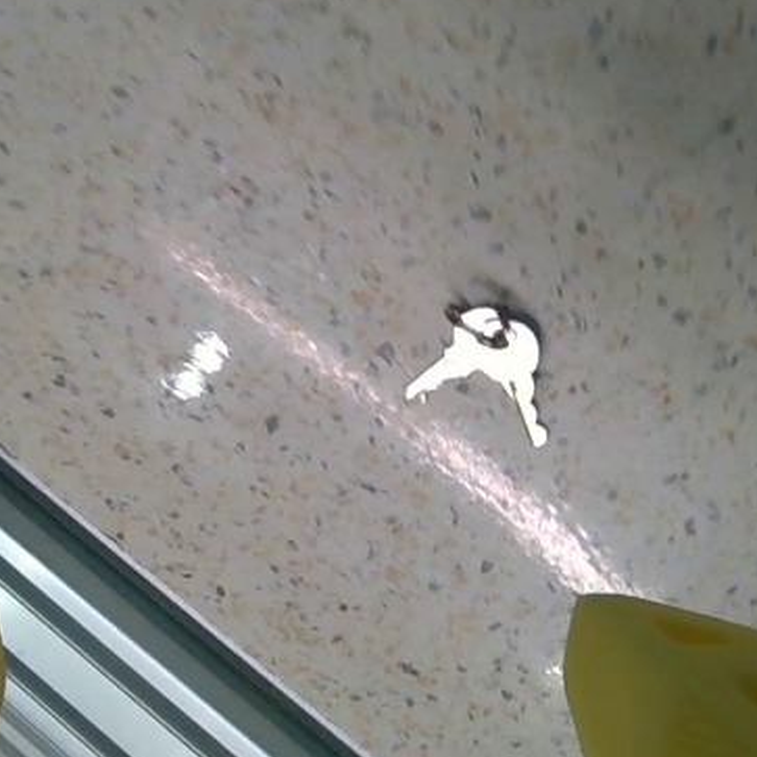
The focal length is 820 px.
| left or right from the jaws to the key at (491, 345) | right |
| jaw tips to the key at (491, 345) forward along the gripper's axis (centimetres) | 9 |
